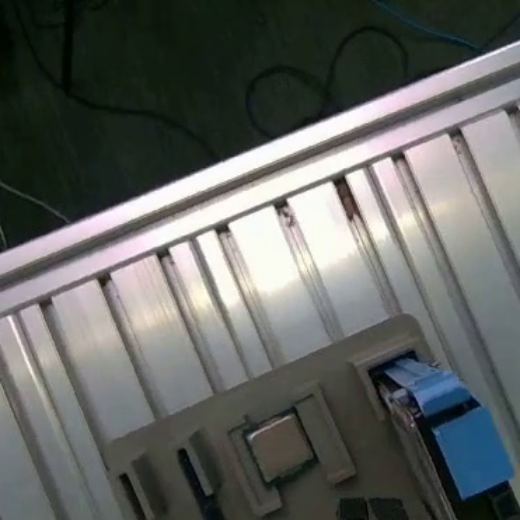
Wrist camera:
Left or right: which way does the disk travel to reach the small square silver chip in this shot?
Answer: Left.
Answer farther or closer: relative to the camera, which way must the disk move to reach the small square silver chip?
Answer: Farther.
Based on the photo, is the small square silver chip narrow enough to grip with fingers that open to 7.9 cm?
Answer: Yes.
